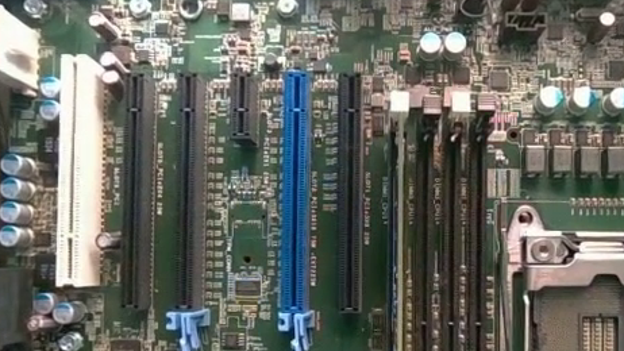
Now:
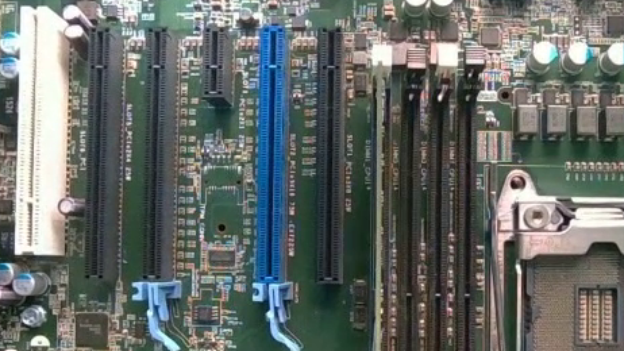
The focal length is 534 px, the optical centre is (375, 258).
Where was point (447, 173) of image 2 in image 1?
[459, 209]
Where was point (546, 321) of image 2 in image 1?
[551, 348]
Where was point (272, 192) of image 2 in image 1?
[295, 226]
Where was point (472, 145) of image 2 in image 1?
[482, 182]
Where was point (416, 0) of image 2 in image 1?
[431, 47]
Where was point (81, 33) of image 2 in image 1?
[117, 78]
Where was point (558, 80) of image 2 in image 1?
[563, 120]
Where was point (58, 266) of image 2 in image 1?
[94, 295]
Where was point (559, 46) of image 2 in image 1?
[564, 89]
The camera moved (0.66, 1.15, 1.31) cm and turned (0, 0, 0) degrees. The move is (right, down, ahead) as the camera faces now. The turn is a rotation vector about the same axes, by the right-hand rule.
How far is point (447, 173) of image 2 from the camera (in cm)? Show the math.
Match in image 1: (459, 209)
Lens distortion: small
Corrected for the turn = (459, 209) rotated by (0, 0, 0) degrees = (459, 209)
Shift in y = 209 - 173 = 36 px
Pixels from centre = 209 - 258 = -49 px
Depth = (focal length * move down - pixels from centre * move ahead) / shift = (534 * 1.15 - (-49) * 1.31) / 36 = (614.1 - (-64.19)) / 36 = 678.29 / 36 = 18.8 cm
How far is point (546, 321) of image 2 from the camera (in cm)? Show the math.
Match in image 1: (551, 348)
Lens distortion: small
Corrected for the turn = (551, 348) rotated by (0, 0, 0) degrees = (551, 348)
Shift in y = 348 - 321 = 27 px
Pixels from centre = 348 - 258 = 90 px
Depth = (focal length * move down - pixels from centre * move ahead) / shift = (534 * 1.15 - 90 * 1.31) / 27 = (614.1 - 117.9) / 27 = 496.2 / 27 = 18.4 cm
